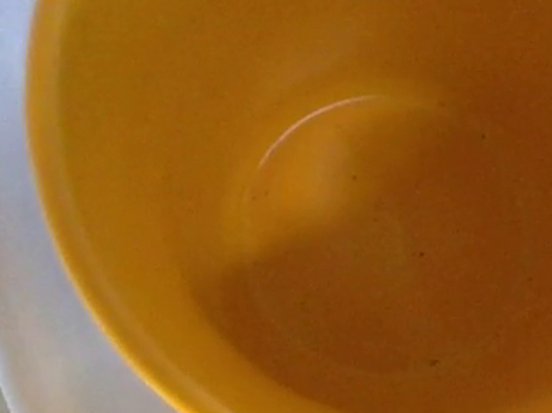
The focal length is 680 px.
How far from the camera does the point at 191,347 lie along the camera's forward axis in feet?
0.240

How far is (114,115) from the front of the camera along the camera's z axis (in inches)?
3.25

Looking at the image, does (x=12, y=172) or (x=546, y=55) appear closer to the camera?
(x=546, y=55)

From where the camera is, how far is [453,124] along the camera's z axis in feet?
0.486

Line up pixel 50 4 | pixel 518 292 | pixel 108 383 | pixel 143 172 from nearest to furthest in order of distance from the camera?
pixel 50 4, pixel 143 172, pixel 518 292, pixel 108 383

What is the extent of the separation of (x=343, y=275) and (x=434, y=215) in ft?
0.079

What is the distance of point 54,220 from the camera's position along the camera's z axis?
6.6 cm

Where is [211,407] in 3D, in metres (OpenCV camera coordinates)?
(-0.006, 0.018, 0.061)

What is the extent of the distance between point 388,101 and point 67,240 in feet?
0.325

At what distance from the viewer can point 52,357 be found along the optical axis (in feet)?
0.524

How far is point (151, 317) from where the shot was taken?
0.227ft

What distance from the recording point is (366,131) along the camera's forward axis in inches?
5.92

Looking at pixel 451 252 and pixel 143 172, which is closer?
pixel 143 172

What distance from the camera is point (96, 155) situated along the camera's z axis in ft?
0.251

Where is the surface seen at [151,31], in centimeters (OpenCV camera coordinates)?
(-1.5, -2.1, 8.8)

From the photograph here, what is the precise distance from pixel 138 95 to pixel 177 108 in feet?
0.044

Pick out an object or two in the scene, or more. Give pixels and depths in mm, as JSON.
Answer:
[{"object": "yellow cup", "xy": [439, 161], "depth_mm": 148}]

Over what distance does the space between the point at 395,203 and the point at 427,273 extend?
17 millimetres
